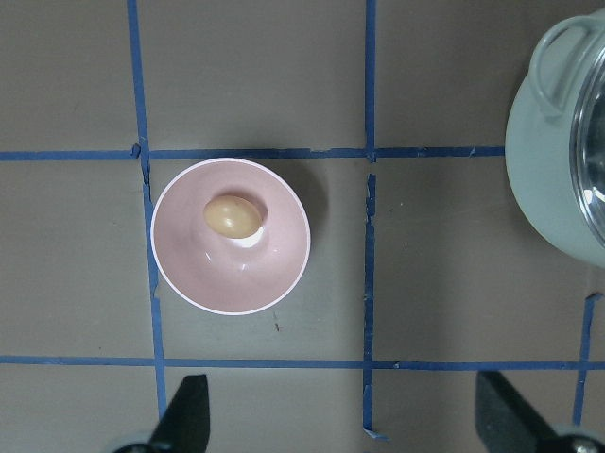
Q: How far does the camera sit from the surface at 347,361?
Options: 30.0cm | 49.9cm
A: 49.9cm
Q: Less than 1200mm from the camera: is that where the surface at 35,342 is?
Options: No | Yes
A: Yes
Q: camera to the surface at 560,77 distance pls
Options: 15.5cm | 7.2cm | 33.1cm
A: 33.1cm
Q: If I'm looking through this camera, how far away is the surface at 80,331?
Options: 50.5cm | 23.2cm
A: 50.5cm
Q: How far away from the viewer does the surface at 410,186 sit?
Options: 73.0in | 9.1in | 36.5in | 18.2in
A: 18.2in
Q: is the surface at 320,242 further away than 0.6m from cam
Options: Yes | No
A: No
